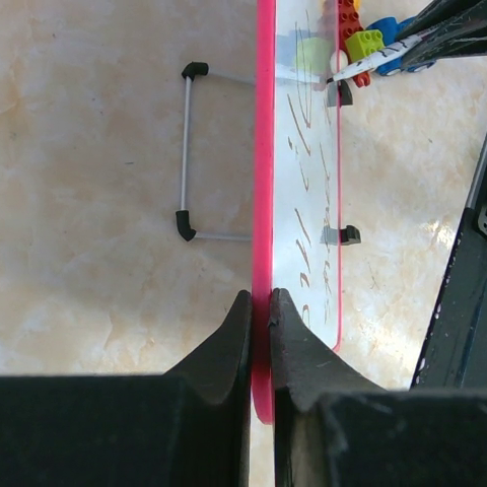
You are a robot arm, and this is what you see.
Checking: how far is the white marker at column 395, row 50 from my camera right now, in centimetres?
31.1cm
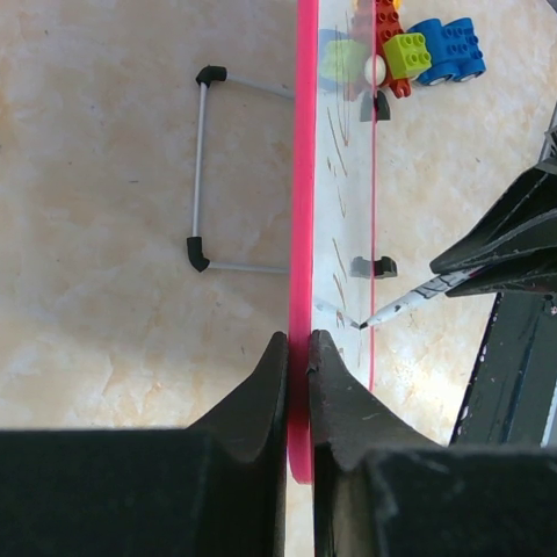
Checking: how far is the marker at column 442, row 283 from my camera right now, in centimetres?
28.5cm
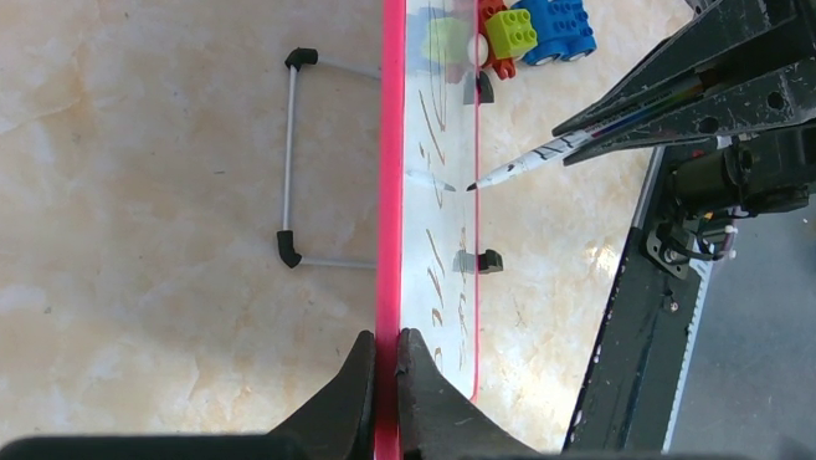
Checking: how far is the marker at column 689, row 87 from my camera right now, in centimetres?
24.0cm
